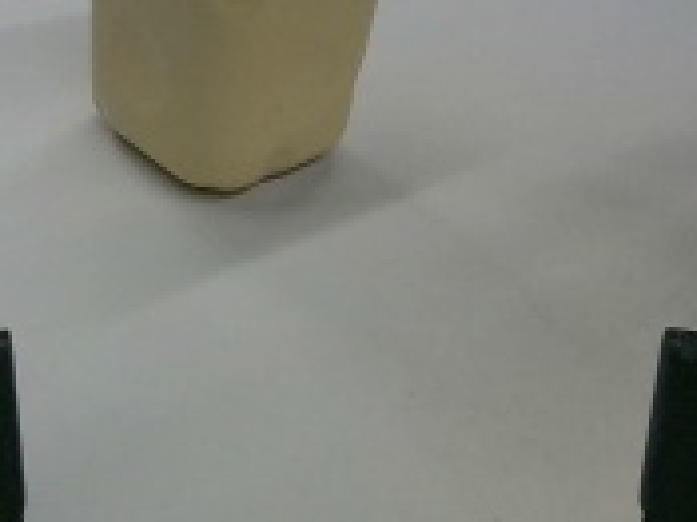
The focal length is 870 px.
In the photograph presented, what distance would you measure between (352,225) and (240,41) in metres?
0.085

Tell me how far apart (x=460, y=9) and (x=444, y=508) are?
346mm

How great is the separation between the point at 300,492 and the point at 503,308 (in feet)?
0.372

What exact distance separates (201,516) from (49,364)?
2.68 inches

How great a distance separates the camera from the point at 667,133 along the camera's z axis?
442 mm

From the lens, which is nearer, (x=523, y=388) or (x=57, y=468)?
(x=57, y=468)

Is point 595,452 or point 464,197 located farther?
point 464,197

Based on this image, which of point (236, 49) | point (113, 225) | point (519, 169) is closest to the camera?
point (236, 49)

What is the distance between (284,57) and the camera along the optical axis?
293mm

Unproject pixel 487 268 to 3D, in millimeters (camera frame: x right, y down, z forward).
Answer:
(51, 3, 328)

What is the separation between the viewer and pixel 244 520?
222 millimetres

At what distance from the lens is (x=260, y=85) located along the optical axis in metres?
0.293

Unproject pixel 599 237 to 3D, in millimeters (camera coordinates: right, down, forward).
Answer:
(100, -9, 360)

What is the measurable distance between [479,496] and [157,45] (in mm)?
179

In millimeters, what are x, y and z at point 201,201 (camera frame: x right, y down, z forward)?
(-56, -22, 324)

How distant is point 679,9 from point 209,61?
1.308 ft

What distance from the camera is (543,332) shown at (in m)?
0.307

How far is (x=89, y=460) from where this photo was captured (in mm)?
226

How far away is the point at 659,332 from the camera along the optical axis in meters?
0.320

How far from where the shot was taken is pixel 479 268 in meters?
0.327

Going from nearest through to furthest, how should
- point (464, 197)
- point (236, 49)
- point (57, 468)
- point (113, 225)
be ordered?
point (57, 468) < point (236, 49) < point (113, 225) < point (464, 197)

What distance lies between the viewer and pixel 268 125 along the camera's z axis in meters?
0.310

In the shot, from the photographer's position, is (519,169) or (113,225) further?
(519,169)
